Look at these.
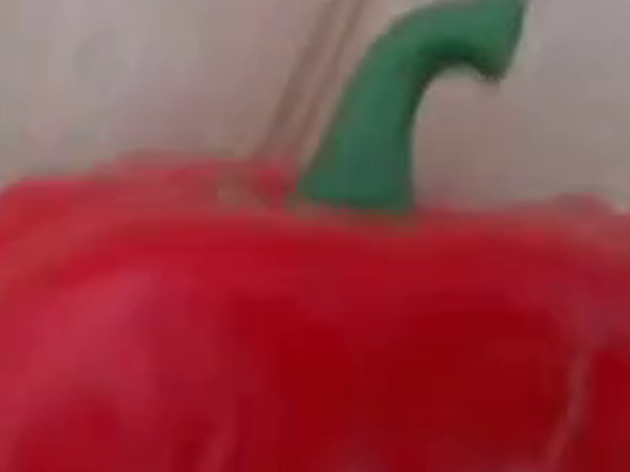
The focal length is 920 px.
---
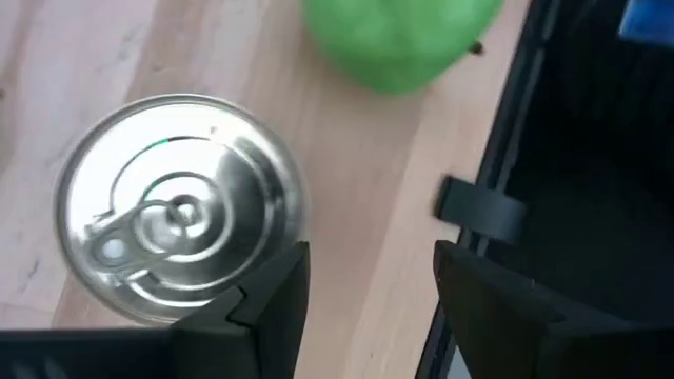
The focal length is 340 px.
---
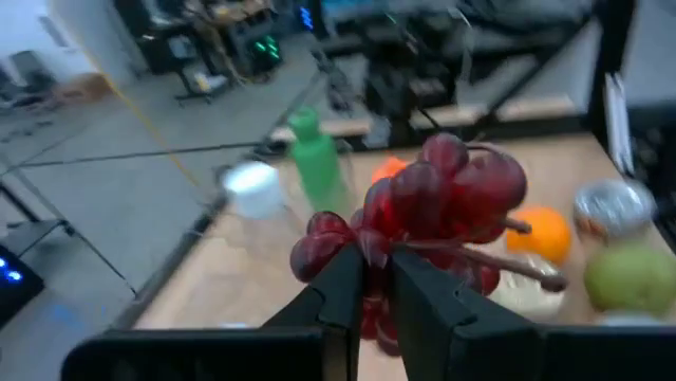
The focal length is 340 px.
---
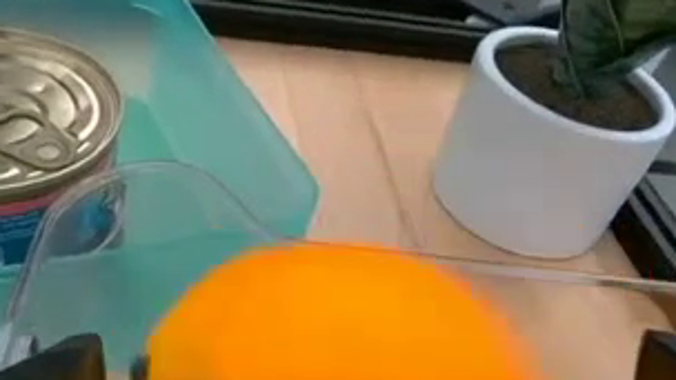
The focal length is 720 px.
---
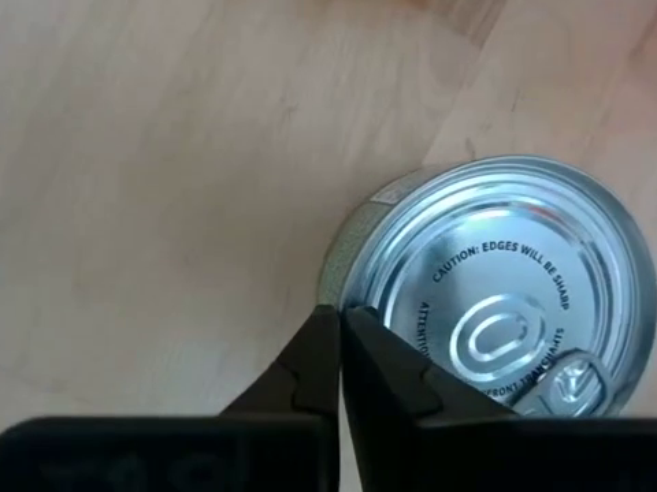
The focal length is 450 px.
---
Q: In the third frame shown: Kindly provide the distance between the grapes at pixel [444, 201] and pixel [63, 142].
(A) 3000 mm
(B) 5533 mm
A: B
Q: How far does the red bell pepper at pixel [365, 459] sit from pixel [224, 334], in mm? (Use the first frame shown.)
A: 14 mm
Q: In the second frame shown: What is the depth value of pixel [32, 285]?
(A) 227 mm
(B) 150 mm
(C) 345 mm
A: B
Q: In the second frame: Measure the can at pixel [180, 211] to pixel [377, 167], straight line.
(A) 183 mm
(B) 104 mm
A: B
